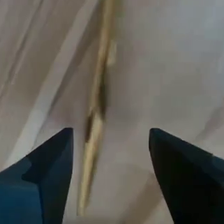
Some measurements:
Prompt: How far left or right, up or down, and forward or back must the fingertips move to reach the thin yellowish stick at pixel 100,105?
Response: left 0.8 cm / up 1.8 cm / forward 0.1 cm

